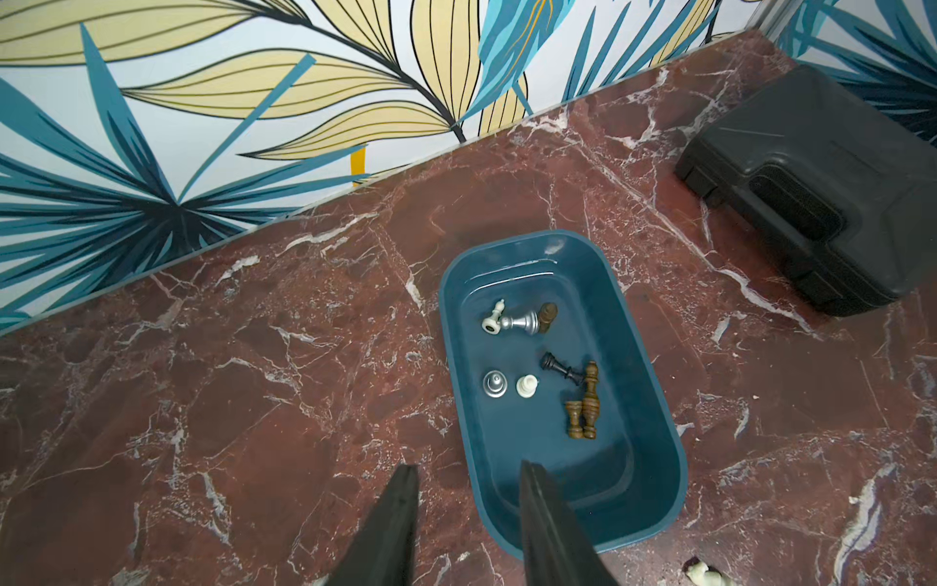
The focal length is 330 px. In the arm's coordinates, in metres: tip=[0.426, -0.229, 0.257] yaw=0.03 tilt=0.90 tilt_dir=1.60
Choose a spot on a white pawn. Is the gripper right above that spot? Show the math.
White pawn: at (489, 324)
Going straight down, the gripper lands at: (469, 460)
Gap right in the image ≈ 0.022 m
Gap up in the image ≈ 0.118 m
Image right, in the arm's axes = (cos(yaw), sin(yaw)) = (cos(0.03), sin(0.03)) = (1.000, 0.030)
Image up, in the arm's axes = (-sin(yaw), cos(yaw)) = (-0.030, 1.000)
Move = gap right × image right + gap up × image up = 0.022 × (1.000, 0.030) + 0.118 × (-0.030, 1.000) = (0.018, 0.119) m
New position = tip + move = (0.426, -0.229) + (0.018, 0.119) = (0.444, -0.110) m
Distance to move = √(0.018² + 0.119²) = 0.120 m
Lined up (within 0.02 m)? 0.120 ≥ 0.02, so no
